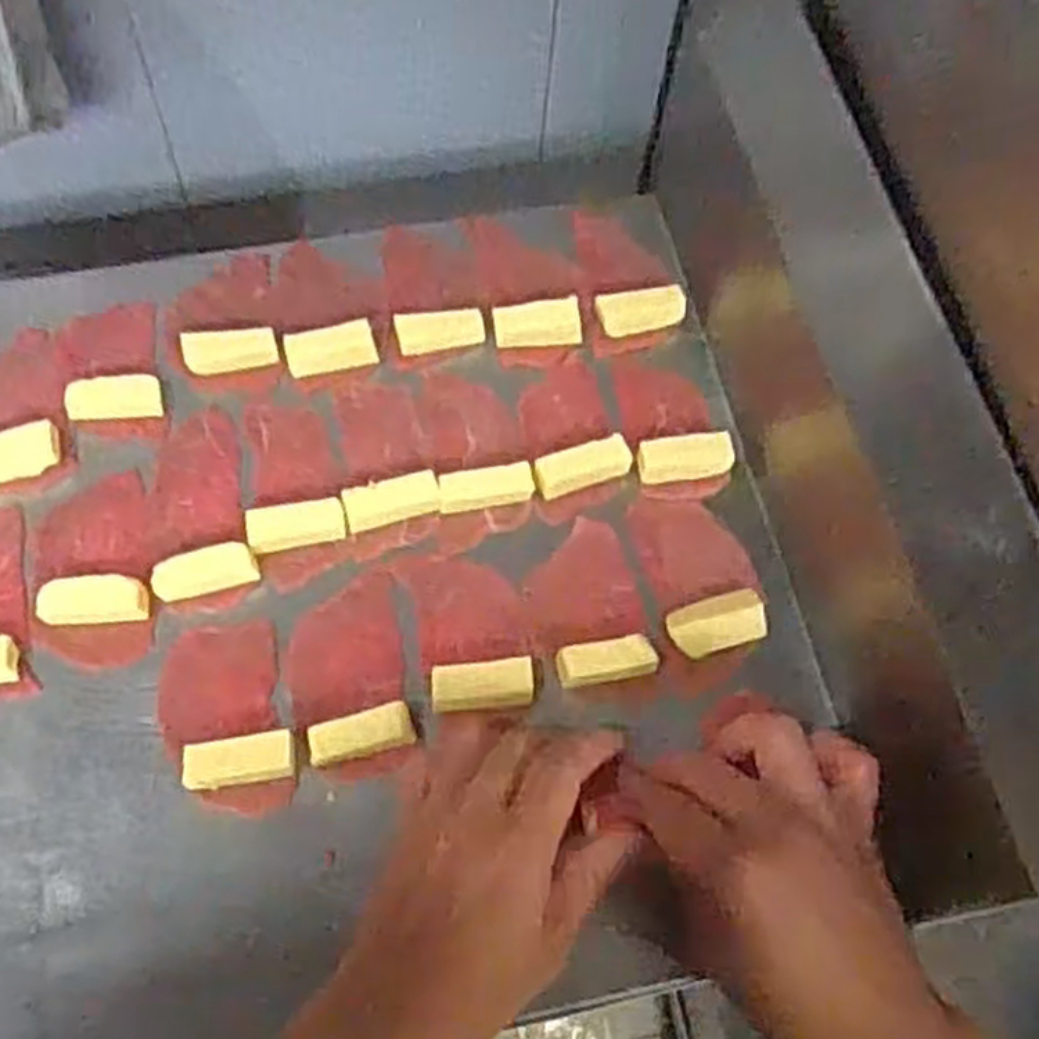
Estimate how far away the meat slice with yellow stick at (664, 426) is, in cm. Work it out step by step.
Opposite edges: (652, 365), (652, 487)
Physical size ≈ 6.5 cm
Size in pixels = 487 - 365 = 122 px
Focal length ≈ 1070 px
Depth = focal length × physical size / size in pixels = 1070 × 6.5 / 122 = 57.0 cm
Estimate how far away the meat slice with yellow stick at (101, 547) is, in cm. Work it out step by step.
Opposite edges: (108, 475), (111, 665)
Physical size ≈ 9.2 cm
Size in pixels = √((111 - 108)² + (665 - 475)²) = 190 px
Depth = focal length × physical size / size in pixels = 1070 × 9.2 / 190 = 51.8 cm
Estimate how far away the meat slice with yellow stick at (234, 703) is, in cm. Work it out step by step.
Opposite edges: (219, 626), (244, 812)
Physical size ≈ 8.6 cm
Size in pixels = √((244 - 219)² + (812 - 626)²) = 188 px
Depth = focal length × physical size / size in pixels = 1070 × 8.6 / 188 = 48.9 cm
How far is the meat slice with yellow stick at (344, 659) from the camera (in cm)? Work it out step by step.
Opposite edges: (358, 577), (357, 713)
Physical size ≈ 6.4 cm
Size in pixels = √((358 - 357)² + (713 - 577)²) = 136 px
Depth = focal length × physical size / size in pixels = 1070 × 6.4 / 136 = 50.4 cm
